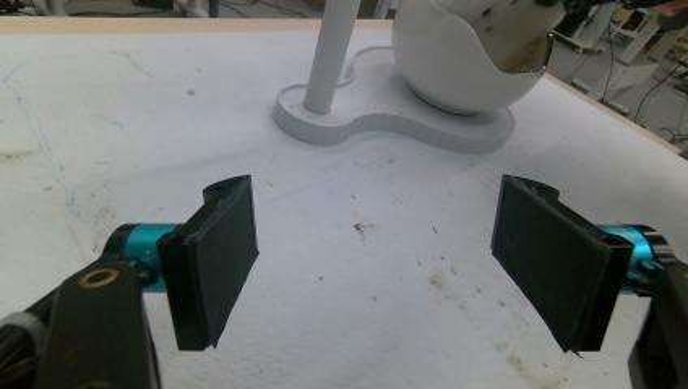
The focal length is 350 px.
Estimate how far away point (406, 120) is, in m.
0.287
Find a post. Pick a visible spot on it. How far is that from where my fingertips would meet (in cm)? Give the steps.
Where the fingertips would meet: pixel (374, 217), depth ≈ 11.4 cm
Post: pixel (330, 55), depth ≈ 22.9 cm
Ahead = object depth − fingertip depth = 22.9 − 11.4 = 11.5 cm
Right of the fingertips ≈ -1.9 cm
Down from the fingertips ≈ -9.8 cm
Total distance = √(ahead² + right² + down²) = √(11.5² + (-1.9)² + (-9.8)²) = 15.2 cm
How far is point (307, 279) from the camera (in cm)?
17.0
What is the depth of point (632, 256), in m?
0.074
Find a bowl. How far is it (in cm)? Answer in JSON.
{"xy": [471, 52], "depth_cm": 25.5}
